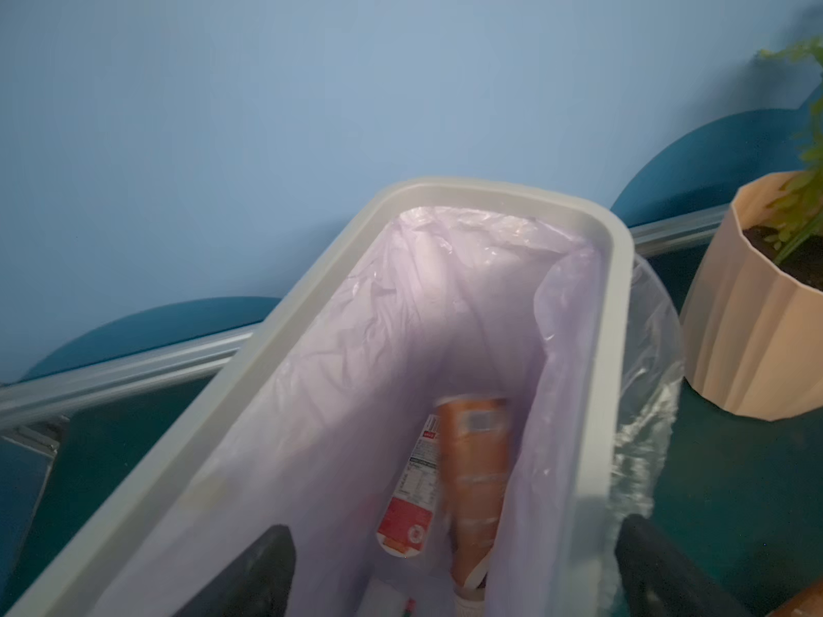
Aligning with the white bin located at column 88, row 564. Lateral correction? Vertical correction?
Left 98 mm; down 7 mm.
